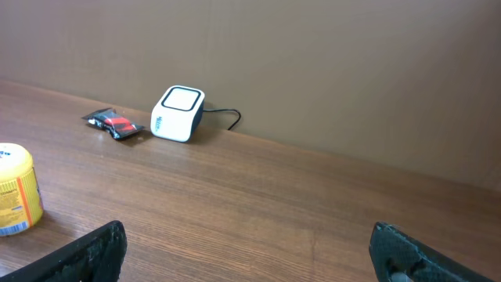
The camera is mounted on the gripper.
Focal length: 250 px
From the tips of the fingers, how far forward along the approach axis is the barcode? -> Approx. 13.9cm.
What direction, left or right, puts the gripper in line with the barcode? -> I'm going with left.
